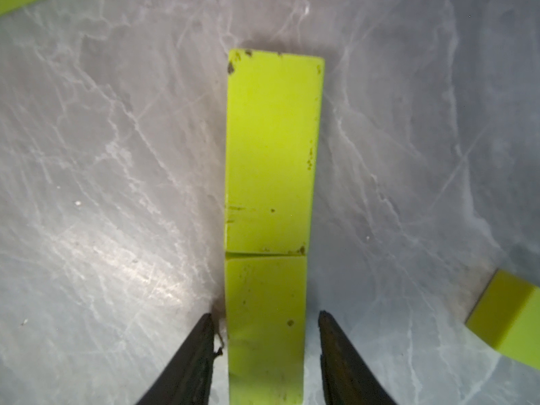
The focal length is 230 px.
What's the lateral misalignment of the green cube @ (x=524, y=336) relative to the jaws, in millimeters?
107 millimeters to the right
